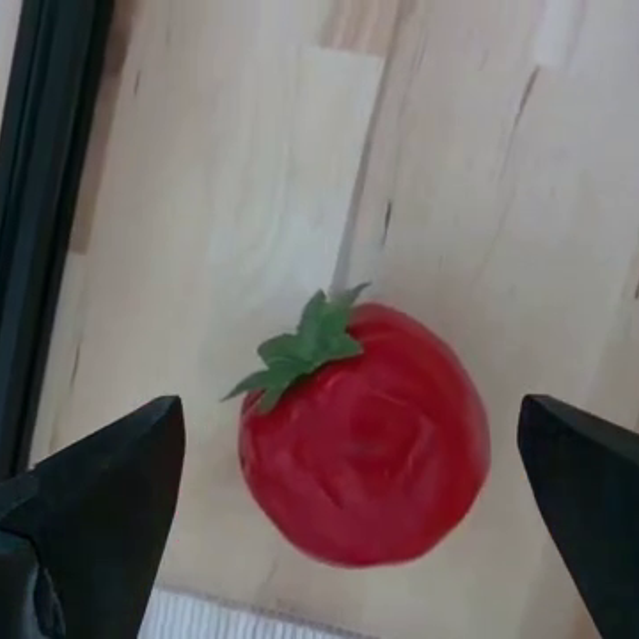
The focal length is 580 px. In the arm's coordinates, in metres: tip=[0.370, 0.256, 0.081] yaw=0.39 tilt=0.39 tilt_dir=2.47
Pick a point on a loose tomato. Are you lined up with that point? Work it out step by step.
Loose tomato: pixel (364, 435)
Going straight down, the gripper lands at: (362, 408)
Gap right in the picture ≈ 0.000 m
Gap up in the picture ≈ -0.007 m
Picture right, in the arm's axes = (cos(yaw), sin(yaw)) = (cos(0.39), sin(0.39)) = (0.925, 0.380)
Picture up, in the arm's axes = (-sin(yaw), cos(yaw)) = (-0.380, 0.925)
Move = gap right * picture right + gap up * picture up = 0.000 * (0.925, 0.380) + (-0.007) * (-0.380, 0.925) = (0.003, -0.006) m
Target = tip + move = (0.370, 0.256) + (0.003, -0.006) = (0.373, 0.250) m
Distance to move = sqrt(0.003^2 + (-0.006)^2) = 0.007 m
Lined up (within 0.02 m)? 0.007 < 0.02, so yes
